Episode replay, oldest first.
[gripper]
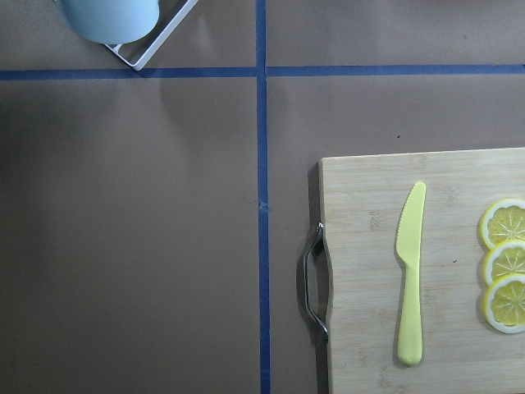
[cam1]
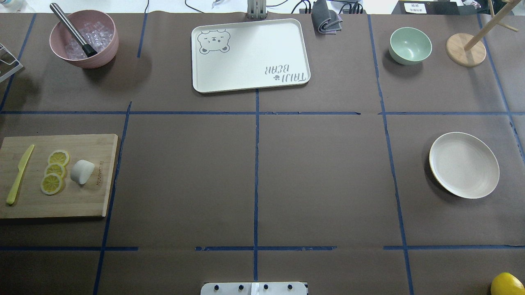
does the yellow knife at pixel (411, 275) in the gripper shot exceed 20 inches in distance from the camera no
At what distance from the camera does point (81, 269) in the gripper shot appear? 14.6 inches
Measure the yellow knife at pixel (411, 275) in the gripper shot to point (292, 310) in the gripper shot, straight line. 4.7 inches
